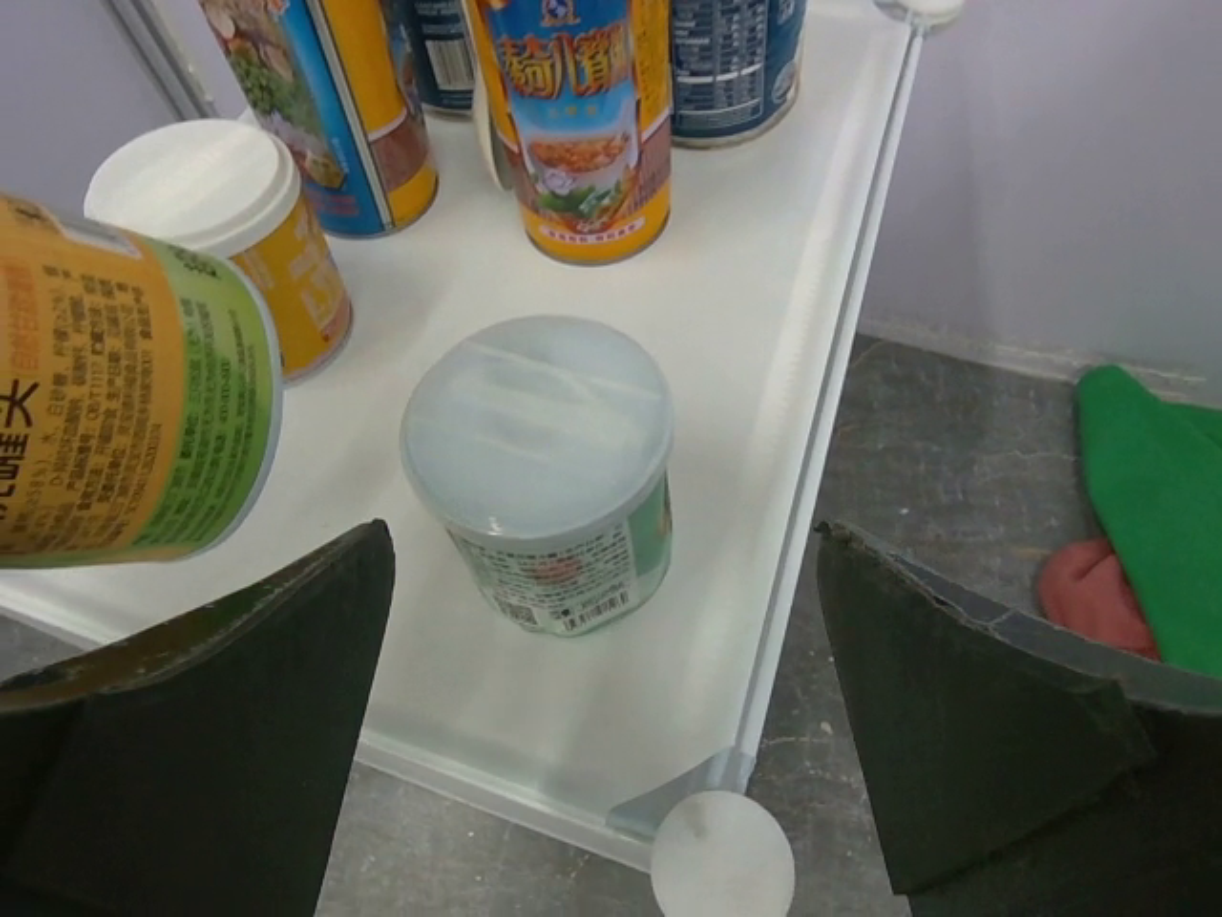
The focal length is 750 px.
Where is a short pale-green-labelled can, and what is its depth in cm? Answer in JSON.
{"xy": [539, 469], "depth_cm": 17.3}
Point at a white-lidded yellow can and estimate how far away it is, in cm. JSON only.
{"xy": [210, 211], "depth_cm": 22.6}
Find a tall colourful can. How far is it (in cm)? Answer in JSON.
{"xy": [316, 96], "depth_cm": 26.2}
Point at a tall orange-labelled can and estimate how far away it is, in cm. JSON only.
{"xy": [573, 115], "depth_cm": 24.6}
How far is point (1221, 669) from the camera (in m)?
0.439
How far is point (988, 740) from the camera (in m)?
0.080
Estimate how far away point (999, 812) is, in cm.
7.8
